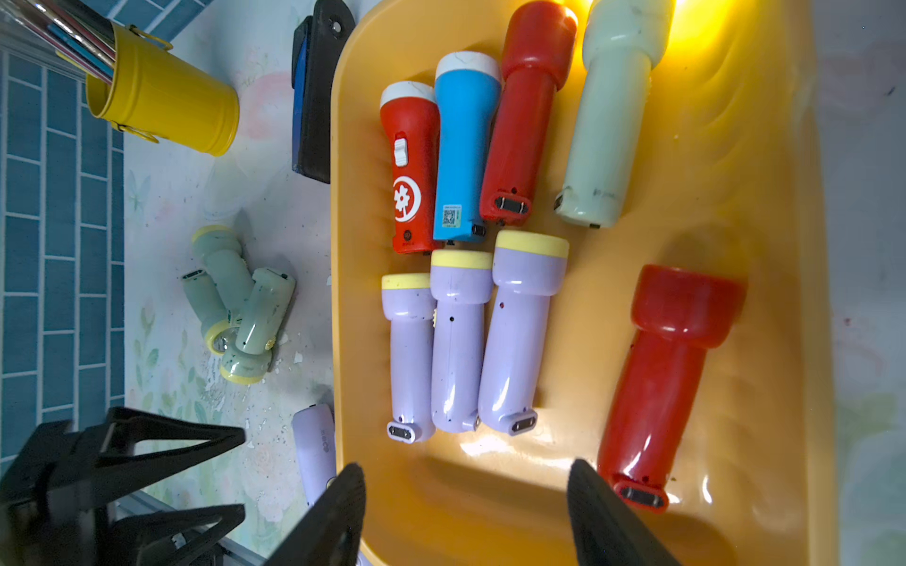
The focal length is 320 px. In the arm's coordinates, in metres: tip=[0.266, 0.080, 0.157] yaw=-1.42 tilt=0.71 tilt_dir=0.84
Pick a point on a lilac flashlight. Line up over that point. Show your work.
Lilac flashlight: pixel (530, 256)
Going straight down, the gripper lands at: (558, 383)
Offset right in the image ≈ -0.005 m
Offset up in the image ≈ 0.076 m
Image right, in the arm's axes = (cos(yaw), sin(yaw)) = (cos(-1.42), sin(-1.42)) = (0.150, -0.989)
Image up, in the arm's axes = (-sin(yaw), cos(yaw)) = (0.989, 0.150)
Move = offset right × image right + offset up × image up = -0.005 × (0.150, -0.989) + 0.076 × (0.989, 0.150) = (0.074, 0.016) m
Goal = tip + move = (0.266, 0.080) + (0.074, 0.016) = (0.340, 0.096) m
Distance to move = √(0.074² + 0.016²) = 0.076 m
Lined up to begin with (within 0.02 m)? 0.076 ≥ 0.02, so no
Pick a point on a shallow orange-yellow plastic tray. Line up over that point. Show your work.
Shallow orange-yellow plastic tray: pixel (725, 207)
Going straight down, the gripper lands at: (558, 383)
Offset right in the image ≈ 0.094 m
Offset up in the image ≈ 0.102 m
Image right, in the arm's axes = (cos(yaw), sin(yaw)) = (cos(-1.42), sin(-1.42)) = (0.150, -0.989)
Image up, in the arm's axes = (-sin(yaw), cos(yaw)) = (0.989, 0.150)
Move = offset right × image right + offset up × image up = 0.094 × (0.150, -0.989) + 0.102 × (0.989, 0.150) = (0.115, -0.078) m
Goal = tip + move = (0.266, 0.080) + (0.115, -0.078) = (0.381, 0.002) m
Distance to move = √(0.115² + (-0.078)²) = 0.139 m
Lined up to begin with (within 0.02 m)? 0.139 ≥ 0.02, so no
